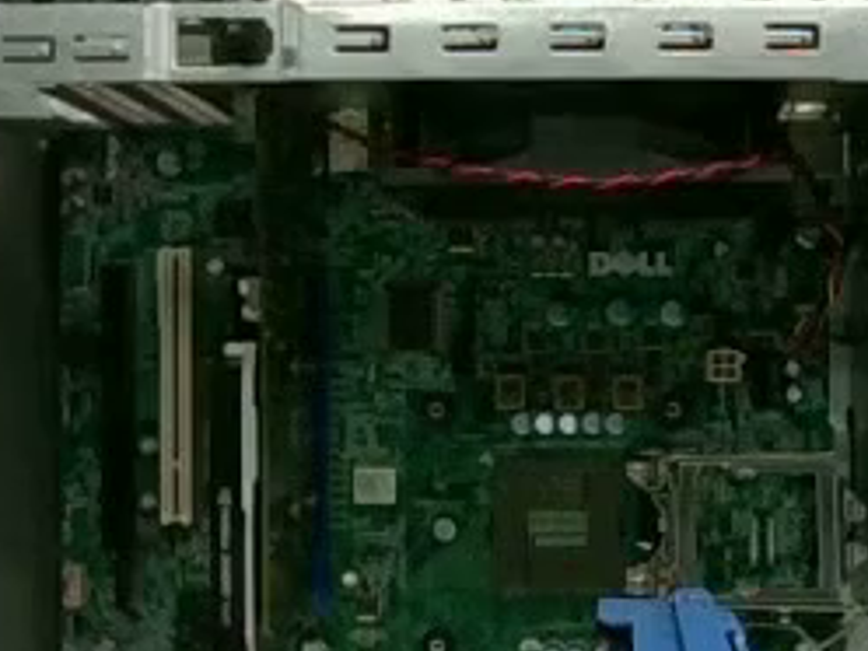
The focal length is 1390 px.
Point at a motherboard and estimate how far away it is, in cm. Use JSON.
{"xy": [390, 414], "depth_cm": 43.9}
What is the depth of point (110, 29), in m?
0.28
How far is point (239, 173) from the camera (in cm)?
43.7
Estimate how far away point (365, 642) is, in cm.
43.9
